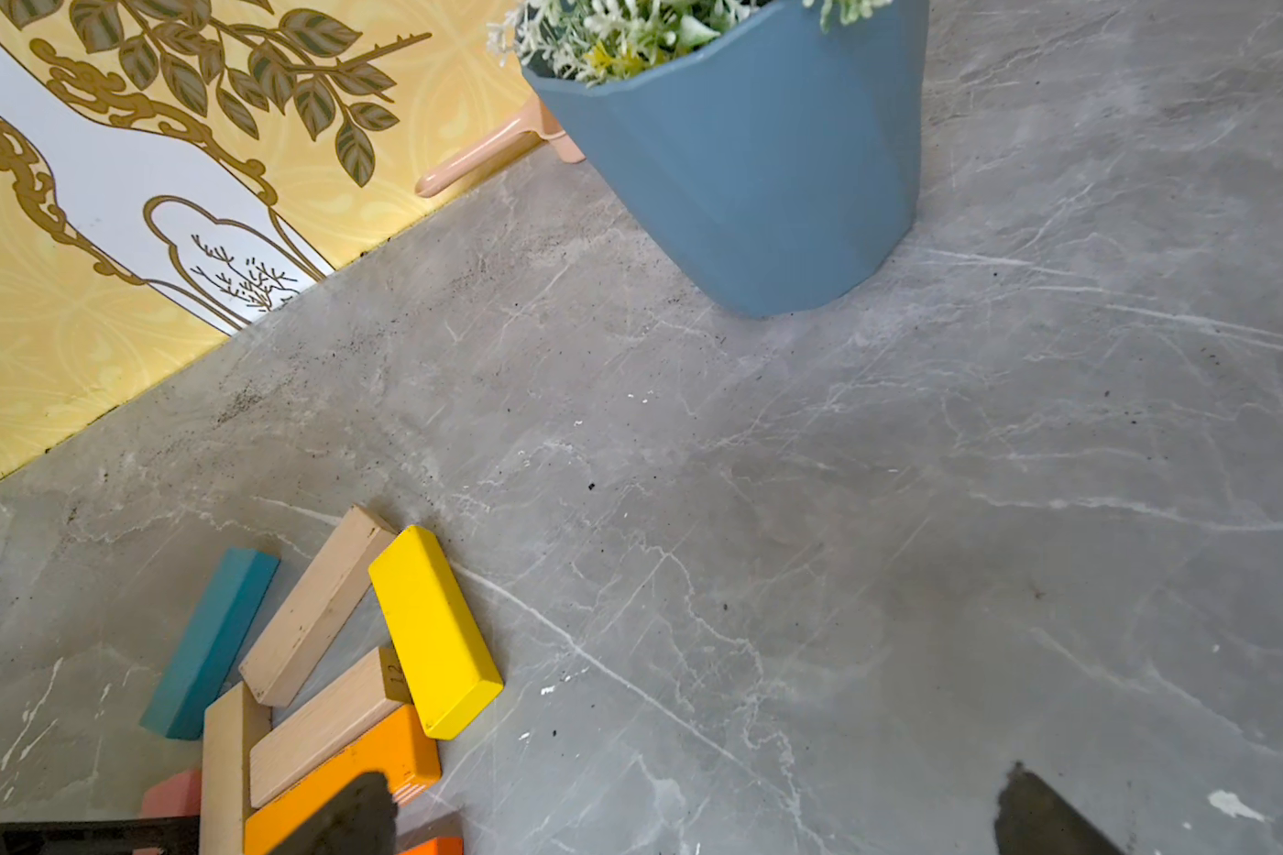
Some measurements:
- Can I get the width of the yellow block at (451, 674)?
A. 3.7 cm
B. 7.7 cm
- A. 3.7 cm
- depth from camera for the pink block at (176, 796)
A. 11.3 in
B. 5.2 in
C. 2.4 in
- A. 11.3 in
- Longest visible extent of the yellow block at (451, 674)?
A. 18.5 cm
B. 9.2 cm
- B. 9.2 cm
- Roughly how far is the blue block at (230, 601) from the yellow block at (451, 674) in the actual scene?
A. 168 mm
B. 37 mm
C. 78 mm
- A. 168 mm
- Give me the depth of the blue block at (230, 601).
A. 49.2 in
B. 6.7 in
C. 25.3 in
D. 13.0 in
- D. 13.0 in
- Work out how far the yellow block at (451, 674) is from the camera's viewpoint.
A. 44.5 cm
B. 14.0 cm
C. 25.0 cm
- C. 25.0 cm
